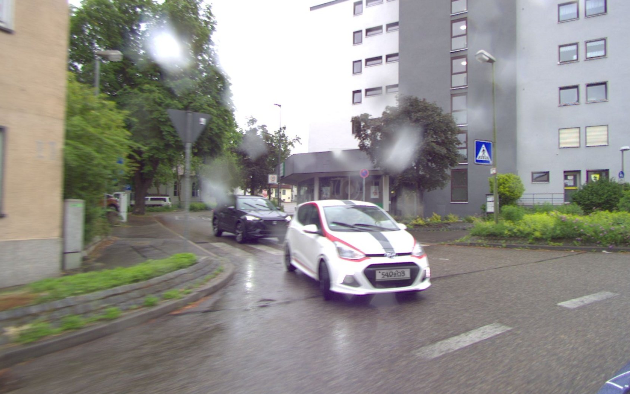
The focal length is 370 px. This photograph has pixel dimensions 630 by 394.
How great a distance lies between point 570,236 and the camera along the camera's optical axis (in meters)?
11.0

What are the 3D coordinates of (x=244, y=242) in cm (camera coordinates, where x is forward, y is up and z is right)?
(1263, -149, -236)

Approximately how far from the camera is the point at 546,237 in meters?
11.3

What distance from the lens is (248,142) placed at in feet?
114

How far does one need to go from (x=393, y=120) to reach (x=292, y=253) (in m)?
13.1

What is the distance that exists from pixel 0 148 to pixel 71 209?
1.94 m

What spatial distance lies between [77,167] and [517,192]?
899 inches

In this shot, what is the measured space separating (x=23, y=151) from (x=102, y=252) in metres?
4.09

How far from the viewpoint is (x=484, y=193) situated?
2647cm

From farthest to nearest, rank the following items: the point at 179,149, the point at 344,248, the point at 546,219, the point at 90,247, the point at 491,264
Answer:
the point at 179,149 > the point at 546,219 > the point at 90,247 > the point at 491,264 > the point at 344,248

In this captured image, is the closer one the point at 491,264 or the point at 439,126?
the point at 491,264

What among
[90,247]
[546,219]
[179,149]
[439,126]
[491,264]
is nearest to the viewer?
[491,264]

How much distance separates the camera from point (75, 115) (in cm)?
941

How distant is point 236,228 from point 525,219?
9626 millimetres

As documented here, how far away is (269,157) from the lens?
137 feet

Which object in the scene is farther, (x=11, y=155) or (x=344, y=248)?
(x=11, y=155)

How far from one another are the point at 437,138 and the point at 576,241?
29.4ft

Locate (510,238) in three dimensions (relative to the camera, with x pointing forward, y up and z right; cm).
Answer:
(1239, -133, 654)

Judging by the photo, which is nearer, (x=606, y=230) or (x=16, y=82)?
(x=16, y=82)

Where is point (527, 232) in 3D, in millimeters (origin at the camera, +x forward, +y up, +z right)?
(11536, -1053, 6621)

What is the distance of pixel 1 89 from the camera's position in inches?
259

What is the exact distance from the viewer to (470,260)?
29.6 ft

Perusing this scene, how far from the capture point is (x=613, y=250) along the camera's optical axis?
10.2 meters
